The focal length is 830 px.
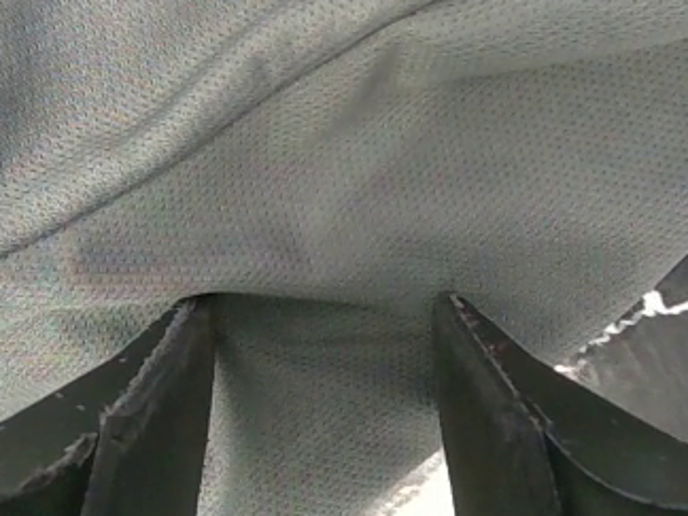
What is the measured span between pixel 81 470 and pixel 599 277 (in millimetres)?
102

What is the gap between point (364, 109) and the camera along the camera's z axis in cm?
14.1

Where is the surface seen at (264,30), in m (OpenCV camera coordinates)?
(-0.013, -0.036, 0.131)

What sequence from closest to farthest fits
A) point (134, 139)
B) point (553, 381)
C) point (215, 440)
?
point (553, 381) < point (134, 139) < point (215, 440)

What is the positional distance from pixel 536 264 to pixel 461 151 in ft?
0.080

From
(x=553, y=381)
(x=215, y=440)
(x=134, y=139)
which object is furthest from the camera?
(x=215, y=440)

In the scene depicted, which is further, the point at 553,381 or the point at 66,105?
the point at 66,105

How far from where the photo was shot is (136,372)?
0.349 feet

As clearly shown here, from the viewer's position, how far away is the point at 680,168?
0.146m

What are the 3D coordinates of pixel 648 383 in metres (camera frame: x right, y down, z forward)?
(0.057, 0.023, 0.159)

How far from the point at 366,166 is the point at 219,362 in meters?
0.045

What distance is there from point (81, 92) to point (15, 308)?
3.8 cm

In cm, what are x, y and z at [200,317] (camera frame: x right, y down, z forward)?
(-2.3, 1.0, 13.6)

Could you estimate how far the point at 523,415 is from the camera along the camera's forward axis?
0.092m

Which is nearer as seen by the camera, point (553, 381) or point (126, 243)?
point (553, 381)

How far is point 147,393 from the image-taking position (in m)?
0.099

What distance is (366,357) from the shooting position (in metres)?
0.155

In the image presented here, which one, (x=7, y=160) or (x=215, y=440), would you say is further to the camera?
(x=215, y=440)

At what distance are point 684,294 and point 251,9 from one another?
0.093 metres

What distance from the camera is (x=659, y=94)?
0.471ft

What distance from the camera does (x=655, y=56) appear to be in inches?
5.58

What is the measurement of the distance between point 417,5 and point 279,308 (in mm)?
59

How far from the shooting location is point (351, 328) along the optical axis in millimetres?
154
